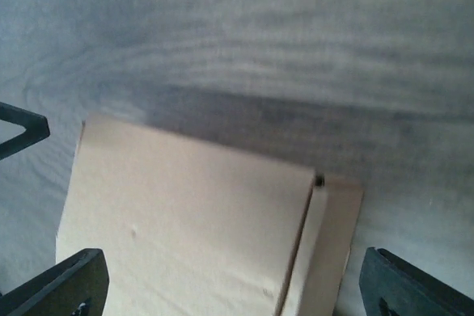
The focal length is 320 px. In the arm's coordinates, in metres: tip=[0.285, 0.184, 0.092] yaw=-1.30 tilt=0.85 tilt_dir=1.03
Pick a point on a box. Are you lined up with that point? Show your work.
Box: at (224, 242)
Spot straight below the gripper: (279, 254)
Gap right in the picture ≈ -0.026 m
Gap up in the picture ≈ 0.002 m
Picture right, in the arm's axes = (cos(yaw), sin(yaw)) = (cos(-1.30), sin(-1.30)) = (0.267, -0.964)
Picture up, in the arm's axes = (-sin(yaw), cos(yaw)) = (0.964, 0.267)
Move = gap right × picture right + gap up × picture up = -0.026 × (0.267, -0.964) + 0.002 × (0.964, 0.267) = (-0.005, 0.026) m
Target = tip + move = (0.285, 0.184) + (-0.005, 0.026) = (0.280, 0.210) m
Length of the move = √((-0.005)² + 0.026²) = 0.026 m
Lined up (within 0.02 m)? 0.026 ≥ 0.02, so no
